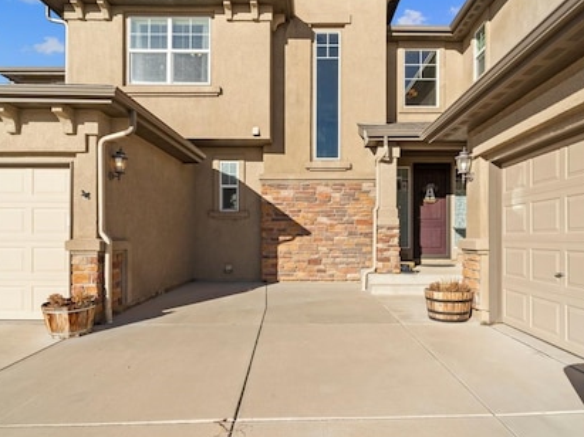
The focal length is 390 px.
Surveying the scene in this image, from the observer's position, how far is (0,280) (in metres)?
6.48

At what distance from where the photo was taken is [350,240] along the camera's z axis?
10823mm

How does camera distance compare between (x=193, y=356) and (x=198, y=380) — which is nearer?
(x=198, y=380)

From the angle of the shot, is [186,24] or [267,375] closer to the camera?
[267,375]

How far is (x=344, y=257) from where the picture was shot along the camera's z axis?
35.5 feet

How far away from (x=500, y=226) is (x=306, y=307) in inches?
143

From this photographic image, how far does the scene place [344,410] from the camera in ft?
10.3

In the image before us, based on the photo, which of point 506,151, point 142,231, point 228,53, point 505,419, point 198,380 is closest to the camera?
point 505,419

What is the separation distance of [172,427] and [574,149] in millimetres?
4997

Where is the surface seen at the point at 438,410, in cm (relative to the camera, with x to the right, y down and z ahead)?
(121, 159, 309)

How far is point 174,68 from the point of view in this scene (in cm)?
1086

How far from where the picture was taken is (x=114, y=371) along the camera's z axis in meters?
4.16

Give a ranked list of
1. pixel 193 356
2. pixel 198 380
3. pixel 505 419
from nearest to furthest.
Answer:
pixel 505 419
pixel 198 380
pixel 193 356

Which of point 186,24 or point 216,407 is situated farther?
point 186,24

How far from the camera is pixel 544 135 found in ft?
15.6

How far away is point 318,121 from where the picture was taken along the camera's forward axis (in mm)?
11264

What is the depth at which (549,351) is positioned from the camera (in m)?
4.47

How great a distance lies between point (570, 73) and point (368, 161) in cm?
689

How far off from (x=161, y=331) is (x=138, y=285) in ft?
7.79

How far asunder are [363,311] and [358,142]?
18.5 feet

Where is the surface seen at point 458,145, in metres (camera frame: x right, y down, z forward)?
(4.06, -1.75, 9.52)

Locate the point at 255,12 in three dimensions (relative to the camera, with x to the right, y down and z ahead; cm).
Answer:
(-93, -534, 1069)

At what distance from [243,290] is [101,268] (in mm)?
3857
